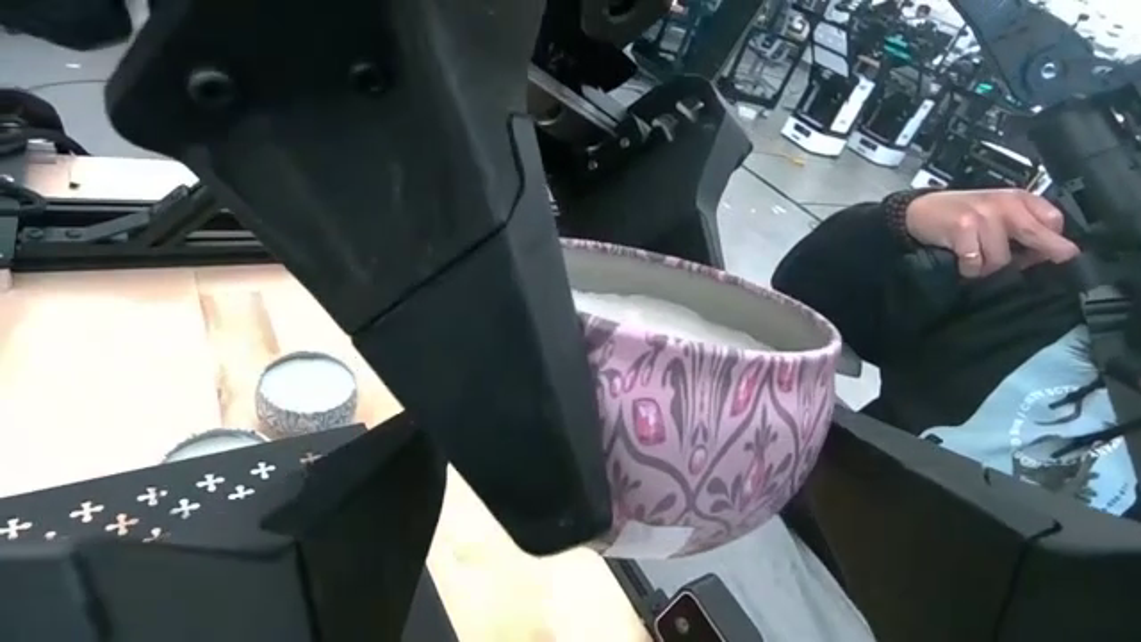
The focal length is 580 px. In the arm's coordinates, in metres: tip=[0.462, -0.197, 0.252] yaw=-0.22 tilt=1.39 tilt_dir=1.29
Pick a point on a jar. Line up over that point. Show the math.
Jar: at (714, 411)
Where the gripper would land: below the picture
Offset right in the picture ≈ 0.000 m
Offset up in the picture ≈ -0.025 m, after correcting for the viewing angle (in raw pixels, the point is above the landing spot)
Picture right, in the arm's axes = (cos(yaw), sin(yaw)) = (cos(-0.22), sin(-0.22)) = (0.976, -0.218)
Picture up, in the arm's axes = (-sin(yaw), cos(yaw)) = (0.218, 0.976)
Move = offset right * picture right + offset up * picture up = 0.000 * (0.976, -0.218) + (-0.025) * (0.218, 0.976) = (-0.005, -0.024) m
Goal = tip + move = (0.462, -0.197) + (-0.005, -0.024) = (0.457, -0.221) m
Distance to move = sqrt((-0.005)^2 + (-0.024)^2) = 0.025 m
Lined up already (within 0.02 m)? 0.025 >= 0.02, so no
